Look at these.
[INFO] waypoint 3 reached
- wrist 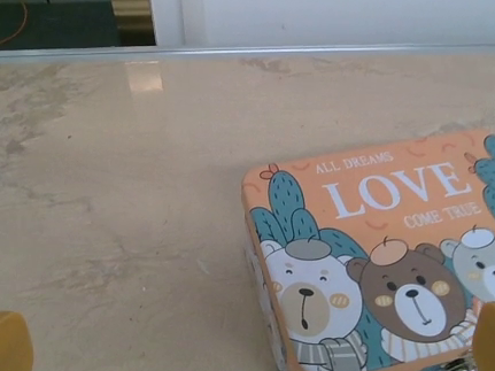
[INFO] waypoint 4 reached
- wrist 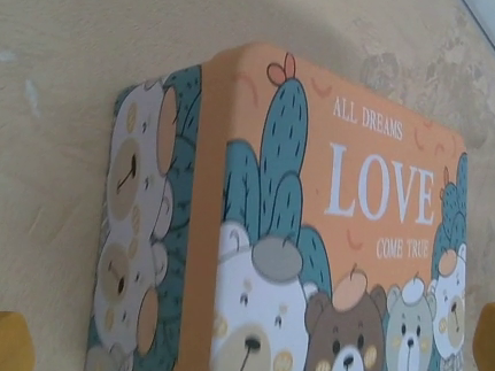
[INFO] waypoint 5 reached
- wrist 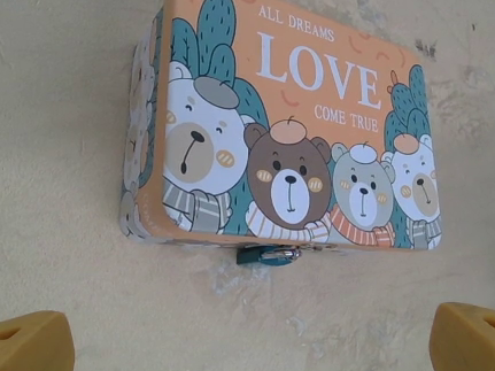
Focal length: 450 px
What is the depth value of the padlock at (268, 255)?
~25.3 centimeters

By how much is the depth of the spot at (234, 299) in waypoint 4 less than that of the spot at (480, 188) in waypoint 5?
30.1 centimeters

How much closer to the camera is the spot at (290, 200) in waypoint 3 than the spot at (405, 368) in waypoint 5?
7.2 centimeters

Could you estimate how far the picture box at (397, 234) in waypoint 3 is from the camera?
~24.2 centimeters

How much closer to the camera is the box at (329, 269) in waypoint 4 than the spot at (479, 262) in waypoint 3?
7.7 centimeters

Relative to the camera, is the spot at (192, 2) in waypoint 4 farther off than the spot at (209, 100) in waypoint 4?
yes

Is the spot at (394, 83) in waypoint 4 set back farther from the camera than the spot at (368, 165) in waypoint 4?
yes

